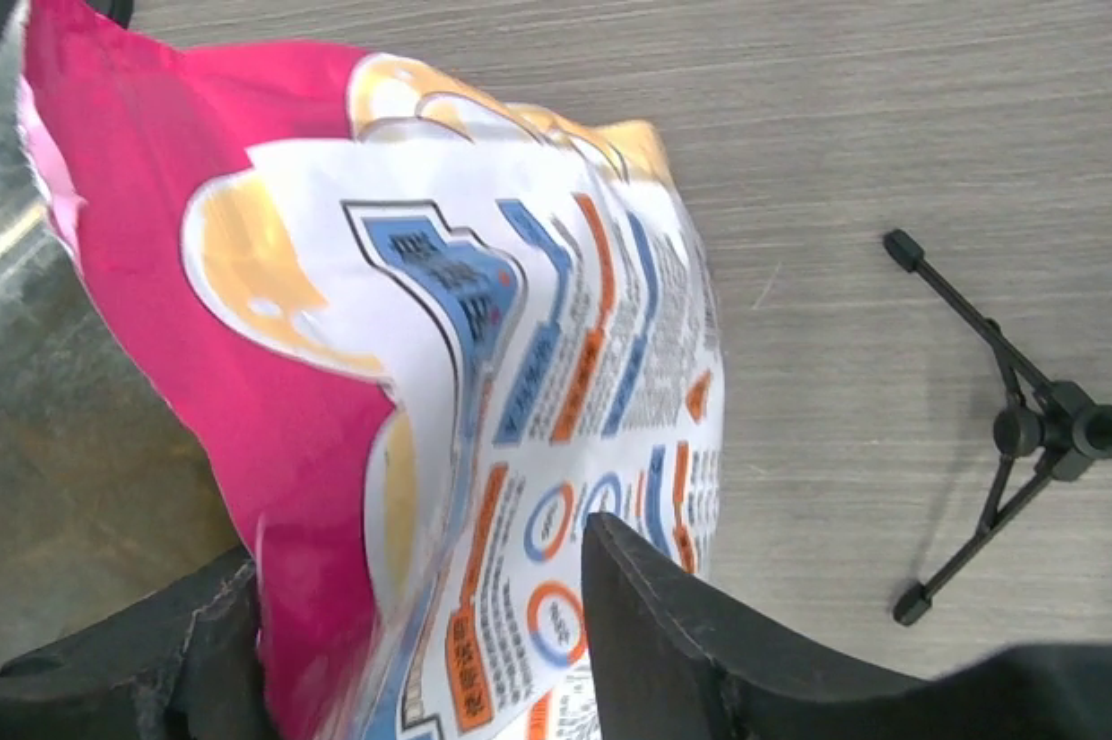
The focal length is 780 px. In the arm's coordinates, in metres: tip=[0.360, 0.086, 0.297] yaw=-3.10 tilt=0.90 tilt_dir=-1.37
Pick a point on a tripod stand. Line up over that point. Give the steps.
Tripod stand: at (1082, 430)
Going straight down, the gripper lands at: (454, 520)
Offset right in the image ≈ 0.216 m
Offset up in the image ≈ 0.018 m
Image right, in the arm's axes = (cos(yaw), sin(yaw)) = (cos(-3.10), sin(-3.10)) = (-0.999, -0.042)
Image up, in the arm's axes = (-sin(yaw), cos(yaw)) = (0.042, -0.999)
Move = offset right * image right + offset up * image up = 0.216 * (-0.999, -0.042) + 0.018 * (0.042, -0.999) = (-0.215, -0.027) m
Target = tip + move = (0.360, 0.086) + (-0.215, -0.027) = (0.145, 0.059) m
Length of the move = sqrt((-0.215)^2 + (-0.027)^2) = 0.217 m
Already lined up (within 0.02 m)? 0.217 >= 0.02, so no
